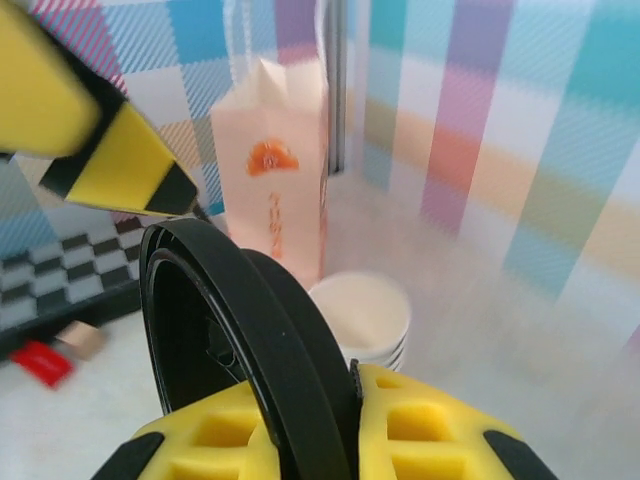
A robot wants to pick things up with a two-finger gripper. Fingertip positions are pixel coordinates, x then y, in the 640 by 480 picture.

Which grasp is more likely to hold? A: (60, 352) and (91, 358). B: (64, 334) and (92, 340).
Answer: A

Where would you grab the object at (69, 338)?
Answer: [[66, 367], [101, 327]]

